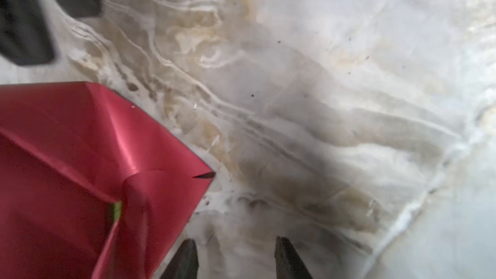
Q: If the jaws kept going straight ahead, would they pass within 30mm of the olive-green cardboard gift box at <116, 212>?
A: no
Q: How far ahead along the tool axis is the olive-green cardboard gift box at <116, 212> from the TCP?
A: 0.032m
